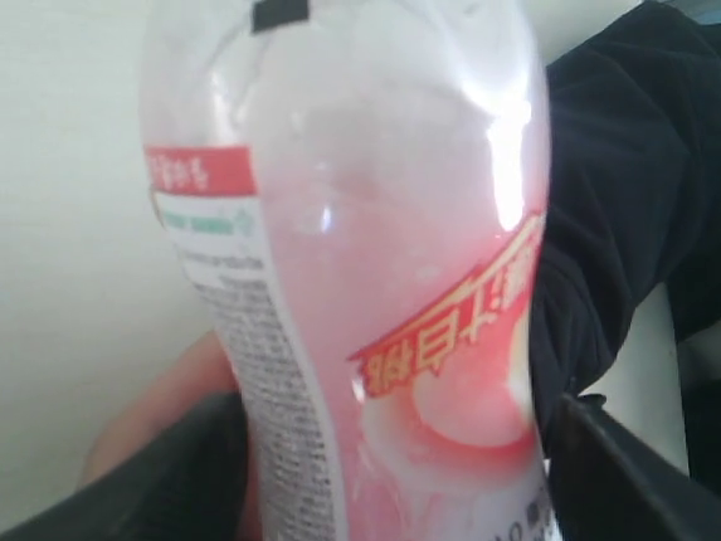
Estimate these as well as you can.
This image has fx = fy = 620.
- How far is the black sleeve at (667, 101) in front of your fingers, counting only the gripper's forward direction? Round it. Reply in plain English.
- About 24 cm.
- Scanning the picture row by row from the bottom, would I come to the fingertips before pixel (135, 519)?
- No.
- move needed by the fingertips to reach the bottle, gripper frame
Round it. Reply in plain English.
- Move the gripper 0 cm left, 2 cm up and 3 cm back.
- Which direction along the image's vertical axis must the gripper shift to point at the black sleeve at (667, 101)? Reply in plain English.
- Up.
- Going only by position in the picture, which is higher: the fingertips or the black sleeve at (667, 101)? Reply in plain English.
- The black sleeve at (667, 101) is higher in the picture.
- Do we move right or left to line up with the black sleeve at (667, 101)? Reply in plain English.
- It's right for the black sleeve at (667, 101).
